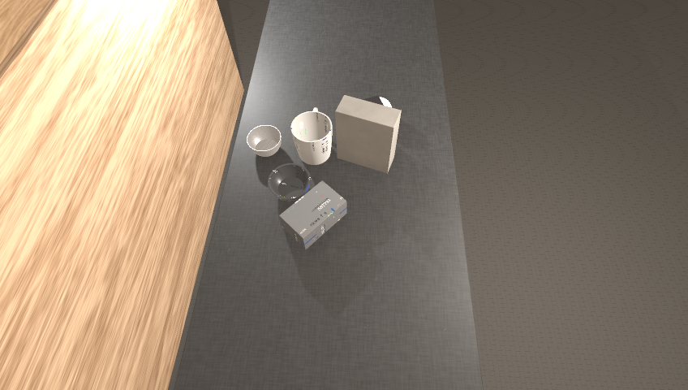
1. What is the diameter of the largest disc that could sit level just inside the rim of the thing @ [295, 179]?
9 centimetres
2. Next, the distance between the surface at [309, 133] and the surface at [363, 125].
20 centimetres
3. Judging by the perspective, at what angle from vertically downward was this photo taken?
32°
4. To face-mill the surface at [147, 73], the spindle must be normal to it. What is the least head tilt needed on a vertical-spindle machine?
90°
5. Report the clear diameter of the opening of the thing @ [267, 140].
8 centimetres
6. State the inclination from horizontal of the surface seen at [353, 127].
90°
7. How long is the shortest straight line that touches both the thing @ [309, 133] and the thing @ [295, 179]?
3 centimetres
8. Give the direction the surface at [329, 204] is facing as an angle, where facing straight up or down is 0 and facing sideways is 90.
0°
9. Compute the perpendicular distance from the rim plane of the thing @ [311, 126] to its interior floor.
10 centimetres
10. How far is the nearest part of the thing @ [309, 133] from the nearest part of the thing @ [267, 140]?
4 centimetres
